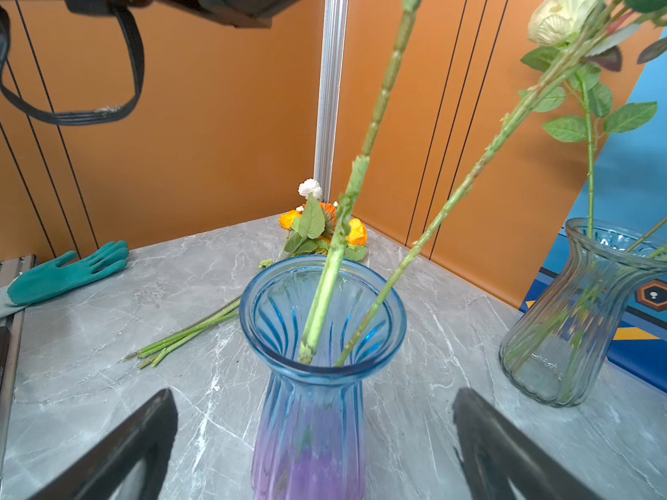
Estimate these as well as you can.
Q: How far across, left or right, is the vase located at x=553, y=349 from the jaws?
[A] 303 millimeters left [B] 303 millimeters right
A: B
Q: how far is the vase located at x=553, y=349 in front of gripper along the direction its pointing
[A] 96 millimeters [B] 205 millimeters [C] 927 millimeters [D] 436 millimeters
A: B
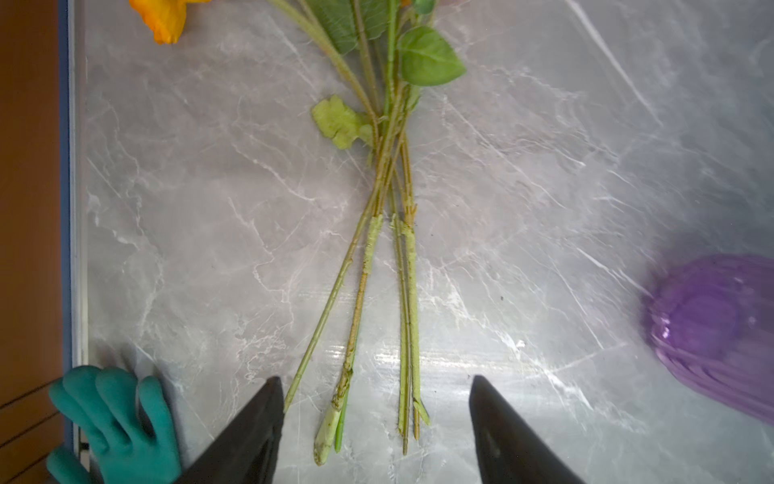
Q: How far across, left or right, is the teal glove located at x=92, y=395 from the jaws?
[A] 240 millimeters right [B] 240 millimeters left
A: B
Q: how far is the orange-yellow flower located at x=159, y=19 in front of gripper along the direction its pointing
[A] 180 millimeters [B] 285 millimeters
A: A
